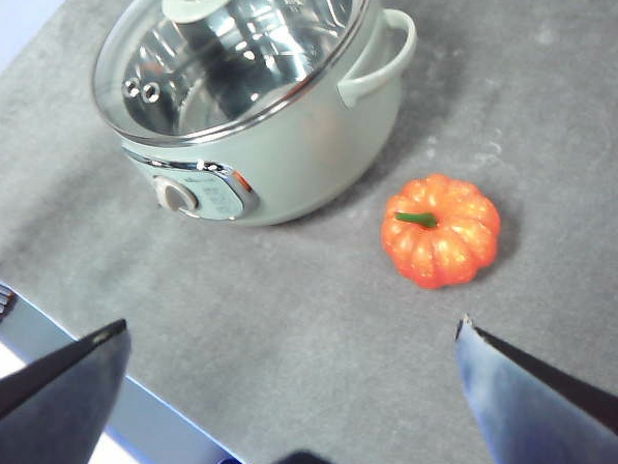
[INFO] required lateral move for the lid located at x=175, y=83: left
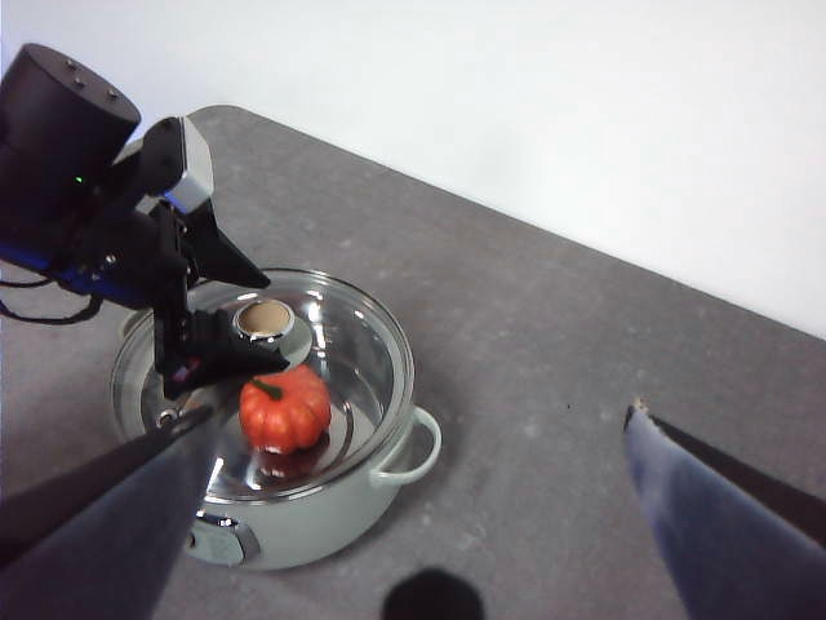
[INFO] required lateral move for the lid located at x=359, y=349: left
